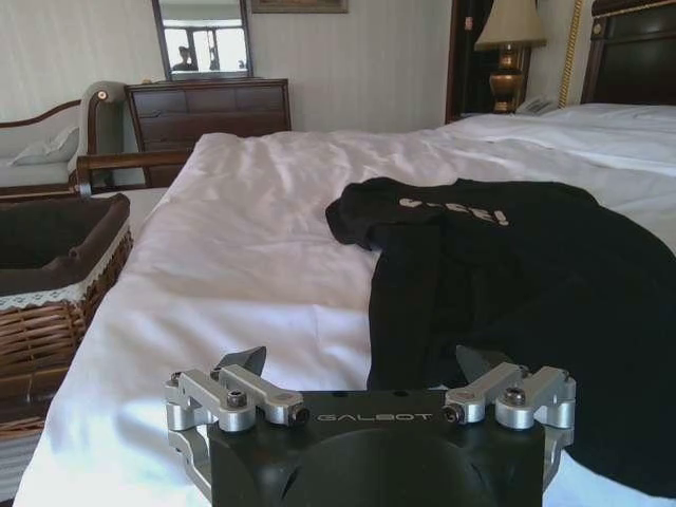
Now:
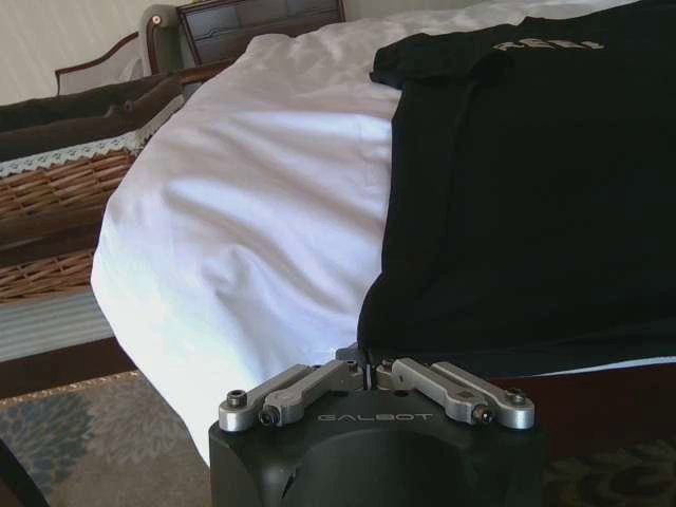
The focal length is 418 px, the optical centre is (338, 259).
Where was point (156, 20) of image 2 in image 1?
[102, 95]
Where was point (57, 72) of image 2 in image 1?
out of view
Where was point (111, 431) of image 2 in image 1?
out of view
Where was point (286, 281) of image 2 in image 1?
out of view
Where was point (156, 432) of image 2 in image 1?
out of view
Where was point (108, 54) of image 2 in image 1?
[40, 117]
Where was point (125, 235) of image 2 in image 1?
[65, 466]
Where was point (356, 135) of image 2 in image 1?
[315, 331]
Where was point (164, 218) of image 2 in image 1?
[115, 449]
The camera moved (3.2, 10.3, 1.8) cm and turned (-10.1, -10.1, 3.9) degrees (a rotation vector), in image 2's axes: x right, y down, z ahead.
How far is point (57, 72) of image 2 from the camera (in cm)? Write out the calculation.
In image 1: out of view, so can't triangulate
Depth by eye ≈ 322.4 cm
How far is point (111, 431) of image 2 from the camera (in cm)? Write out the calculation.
In image 1: out of view, so can't triangulate
Depth by eye ≈ 90.7 cm
